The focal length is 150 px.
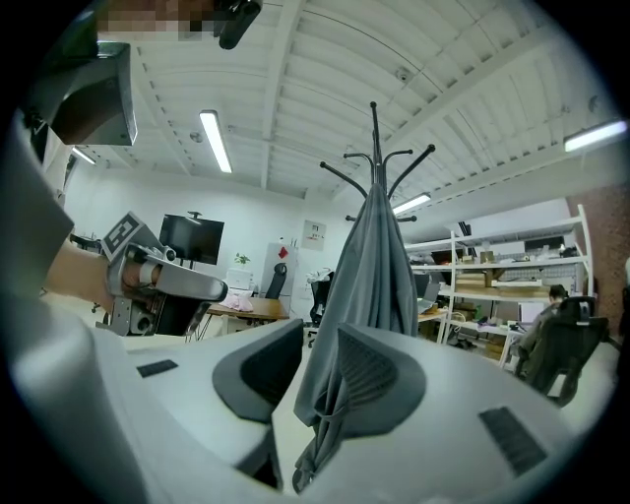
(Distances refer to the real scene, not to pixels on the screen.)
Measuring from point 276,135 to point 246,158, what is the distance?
866mm

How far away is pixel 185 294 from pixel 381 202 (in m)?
0.360

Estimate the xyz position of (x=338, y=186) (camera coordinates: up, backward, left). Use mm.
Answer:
(1277, -2886, -447)

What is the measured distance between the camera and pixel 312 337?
7.031ft

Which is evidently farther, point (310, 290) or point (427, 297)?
point (310, 290)

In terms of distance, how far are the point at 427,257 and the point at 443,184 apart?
2.271m

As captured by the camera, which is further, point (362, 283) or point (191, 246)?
point (191, 246)

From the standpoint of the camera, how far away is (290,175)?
2.714m

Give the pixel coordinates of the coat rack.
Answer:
(374, 148)

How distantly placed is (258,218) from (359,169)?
209.1 cm

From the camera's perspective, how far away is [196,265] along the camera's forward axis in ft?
7.781

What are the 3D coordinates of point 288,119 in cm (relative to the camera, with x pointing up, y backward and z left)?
(160.3, -148.0, 33.8)

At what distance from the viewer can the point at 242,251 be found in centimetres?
269.6

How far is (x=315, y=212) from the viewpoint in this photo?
305.1 centimetres

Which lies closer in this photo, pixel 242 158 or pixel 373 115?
pixel 373 115

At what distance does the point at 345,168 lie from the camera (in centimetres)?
231.4

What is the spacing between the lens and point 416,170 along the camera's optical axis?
1.934 metres

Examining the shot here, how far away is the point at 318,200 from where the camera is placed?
311.6cm
